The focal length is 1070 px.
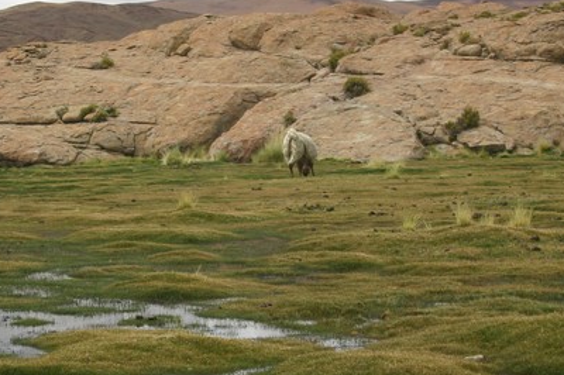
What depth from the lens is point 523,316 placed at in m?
15.9

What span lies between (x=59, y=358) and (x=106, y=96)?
57210 mm

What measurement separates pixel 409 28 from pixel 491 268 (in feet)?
195

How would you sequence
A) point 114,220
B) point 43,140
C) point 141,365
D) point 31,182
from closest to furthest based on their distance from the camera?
point 141,365 < point 114,220 < point 31,182 < point 43,140

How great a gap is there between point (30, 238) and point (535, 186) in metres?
17.6

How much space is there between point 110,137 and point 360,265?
42542mm

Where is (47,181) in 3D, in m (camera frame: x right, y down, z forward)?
(-10.21, -0.28, 45.71)

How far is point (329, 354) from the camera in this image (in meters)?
14.2

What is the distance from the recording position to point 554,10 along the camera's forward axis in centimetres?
7758

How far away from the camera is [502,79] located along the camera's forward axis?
60112 millimetres

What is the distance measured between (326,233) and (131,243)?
4925mm

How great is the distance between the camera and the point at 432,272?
70.1 feet

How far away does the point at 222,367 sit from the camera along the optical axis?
557 inches

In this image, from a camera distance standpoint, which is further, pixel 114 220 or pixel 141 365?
pixel 114 220

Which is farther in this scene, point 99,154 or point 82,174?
point 99,154

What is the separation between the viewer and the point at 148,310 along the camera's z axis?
18348 millimetres

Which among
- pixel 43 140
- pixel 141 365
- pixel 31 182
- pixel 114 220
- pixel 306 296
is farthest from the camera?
pixel 43 140

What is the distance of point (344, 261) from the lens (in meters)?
22.7

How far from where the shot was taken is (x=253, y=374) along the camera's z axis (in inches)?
545

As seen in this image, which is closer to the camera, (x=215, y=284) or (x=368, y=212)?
(x=215, y=284)

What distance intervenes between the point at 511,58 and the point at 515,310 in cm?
4980

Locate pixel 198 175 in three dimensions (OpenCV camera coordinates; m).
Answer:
(-3.63, -0.52, 45.96)

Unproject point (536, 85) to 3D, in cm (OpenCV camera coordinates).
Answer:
(1340, -542, 5808)
